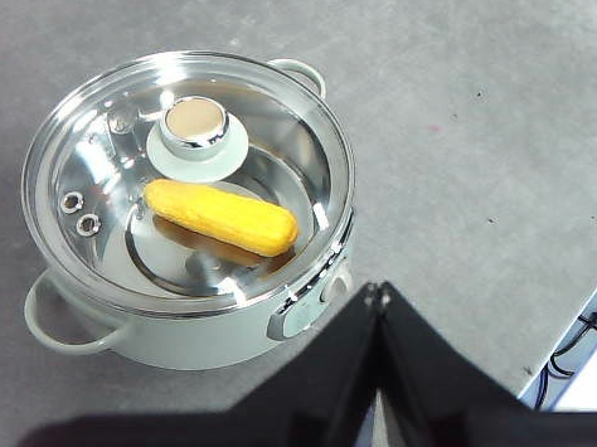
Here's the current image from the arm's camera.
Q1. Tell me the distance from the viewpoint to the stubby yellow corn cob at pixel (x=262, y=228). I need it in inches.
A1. 18.7 in

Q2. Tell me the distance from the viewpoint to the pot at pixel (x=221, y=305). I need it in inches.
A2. 15.2 in

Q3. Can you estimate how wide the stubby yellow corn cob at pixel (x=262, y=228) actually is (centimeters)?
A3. 3.9 cm

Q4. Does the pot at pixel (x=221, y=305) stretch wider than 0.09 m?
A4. yes

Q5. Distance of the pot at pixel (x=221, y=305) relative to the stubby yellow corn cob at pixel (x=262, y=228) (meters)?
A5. 0.099 m

